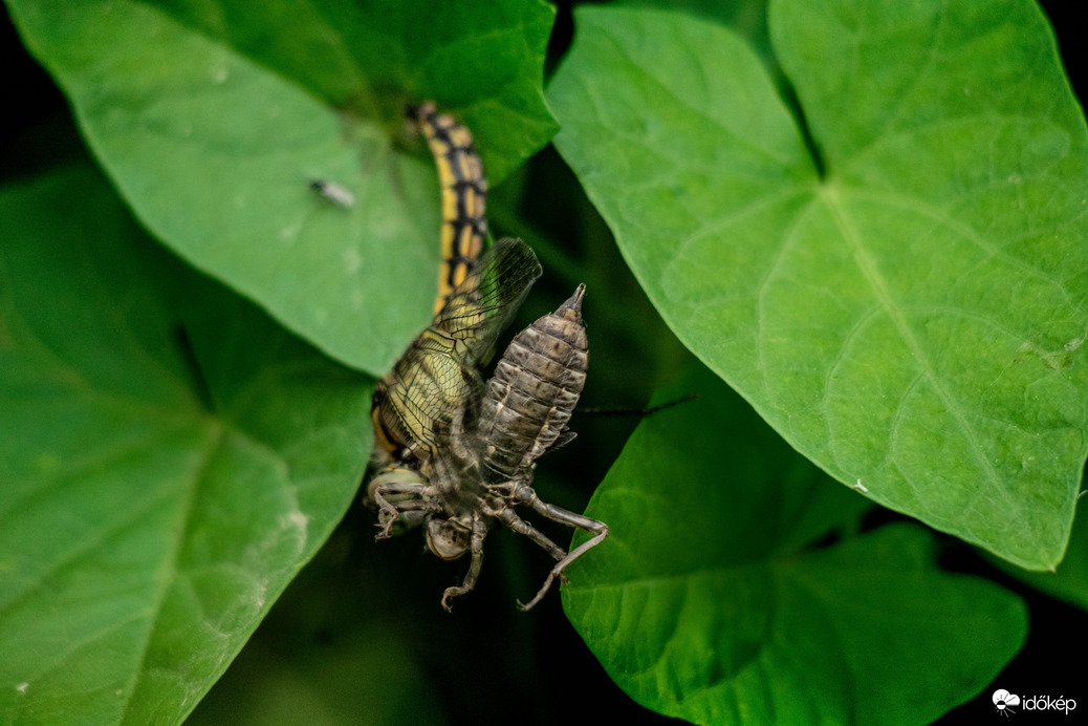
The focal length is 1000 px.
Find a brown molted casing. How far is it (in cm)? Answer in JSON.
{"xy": [535, 392], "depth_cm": 8.3}
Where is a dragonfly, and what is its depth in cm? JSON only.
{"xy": [450, 399], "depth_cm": 8.8}
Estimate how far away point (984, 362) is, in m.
0.081
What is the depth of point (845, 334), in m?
0.084
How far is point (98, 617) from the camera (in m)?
0.090
